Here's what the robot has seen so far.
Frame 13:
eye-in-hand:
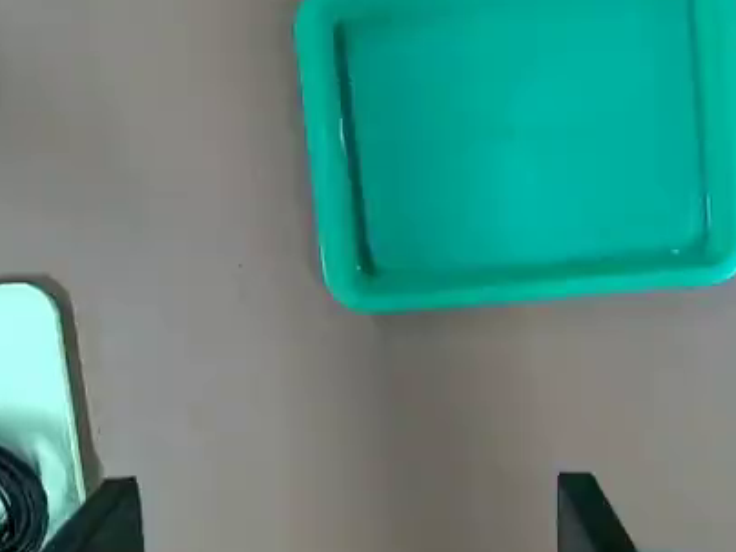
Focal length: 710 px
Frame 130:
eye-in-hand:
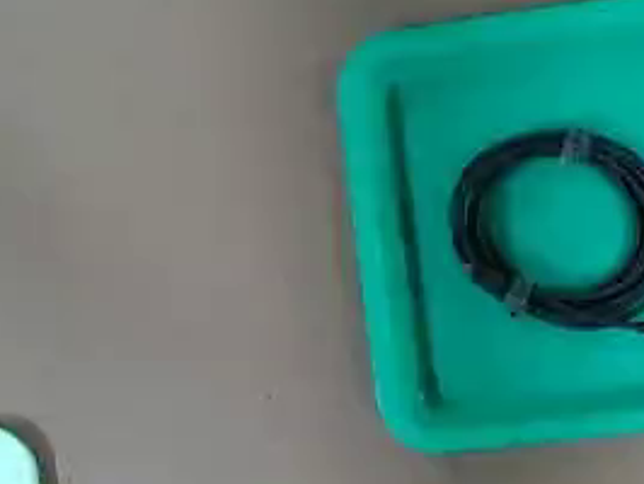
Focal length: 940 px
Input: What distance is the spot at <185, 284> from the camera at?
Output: 66 cm.
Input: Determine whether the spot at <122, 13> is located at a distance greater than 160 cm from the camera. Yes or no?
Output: No.
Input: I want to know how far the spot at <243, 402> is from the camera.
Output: 65 cm.
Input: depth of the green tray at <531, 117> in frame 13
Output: 56 cm.
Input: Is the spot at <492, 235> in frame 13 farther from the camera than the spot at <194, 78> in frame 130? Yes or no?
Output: No.
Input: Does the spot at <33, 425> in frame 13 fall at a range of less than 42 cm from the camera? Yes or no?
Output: No.
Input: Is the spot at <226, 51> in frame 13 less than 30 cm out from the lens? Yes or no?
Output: No.
